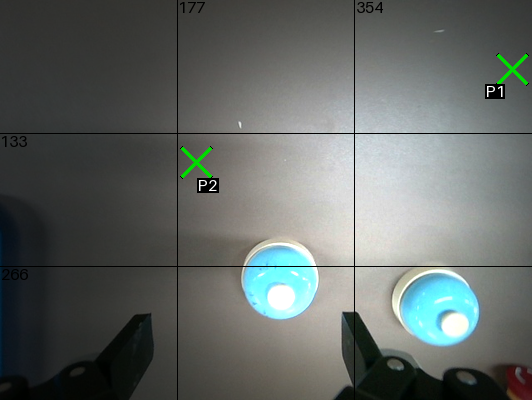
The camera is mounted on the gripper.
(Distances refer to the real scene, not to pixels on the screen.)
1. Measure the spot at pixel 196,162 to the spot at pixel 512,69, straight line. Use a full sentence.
The vector from the spot at pixel 196,162 to the spot at pixel 512,69 has a length of 10.1 in.
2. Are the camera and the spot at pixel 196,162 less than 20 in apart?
Yes.
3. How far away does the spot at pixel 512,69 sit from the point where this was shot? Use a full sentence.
The range from the camera to the spot at pixel 512,69 is 9.6 in.
